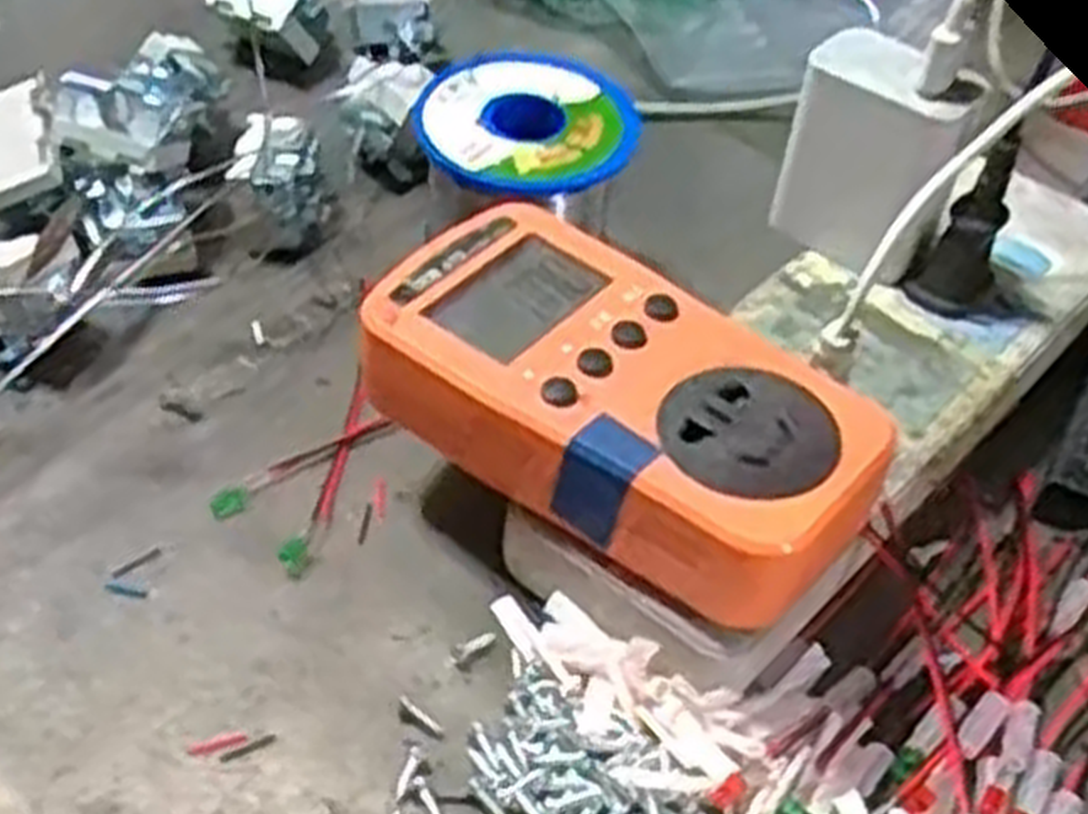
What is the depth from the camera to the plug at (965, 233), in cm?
38.1
